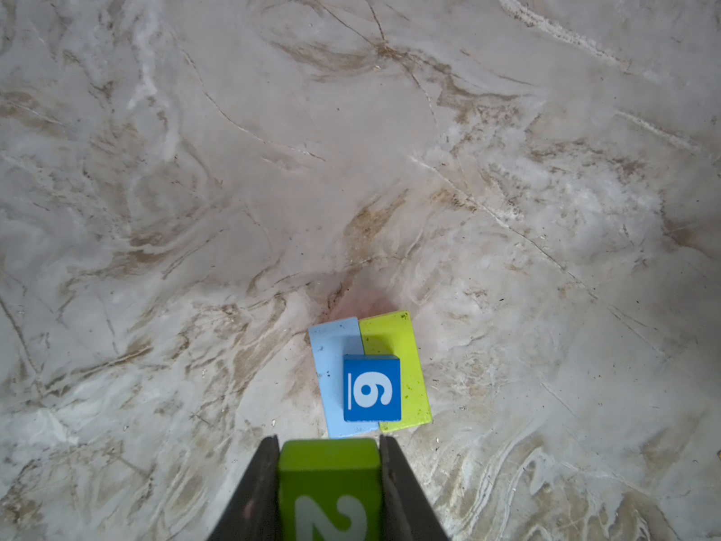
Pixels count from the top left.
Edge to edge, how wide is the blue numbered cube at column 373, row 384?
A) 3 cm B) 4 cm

A)

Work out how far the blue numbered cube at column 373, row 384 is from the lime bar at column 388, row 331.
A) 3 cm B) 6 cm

A)

